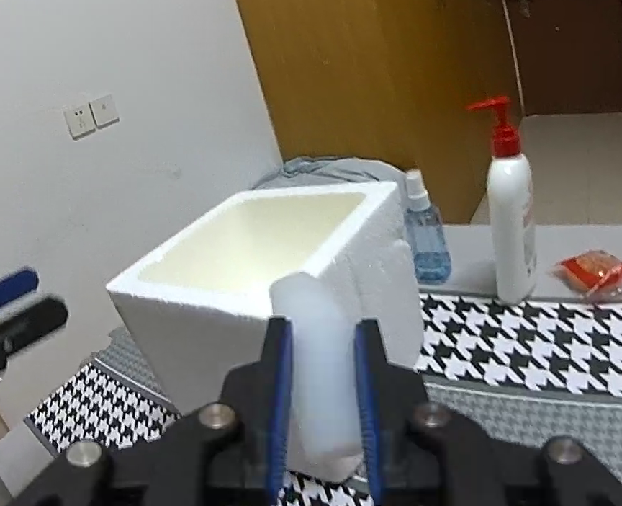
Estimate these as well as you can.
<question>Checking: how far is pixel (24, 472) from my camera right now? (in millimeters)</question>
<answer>Estimated at 357 mm.</answer>
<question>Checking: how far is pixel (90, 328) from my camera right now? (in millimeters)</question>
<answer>Estimated at 1210 mm.</answer>
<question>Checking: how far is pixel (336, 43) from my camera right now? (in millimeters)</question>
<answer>Estimated at 1439 mm.</answer>
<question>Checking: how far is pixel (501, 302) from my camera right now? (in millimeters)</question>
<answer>Estimated at 421 mm.</answer>
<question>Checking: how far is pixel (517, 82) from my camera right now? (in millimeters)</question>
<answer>Estimated at 3314 mm.</answer>
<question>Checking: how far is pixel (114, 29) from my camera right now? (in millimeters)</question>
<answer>Estimated at 1158 mm.</answer>
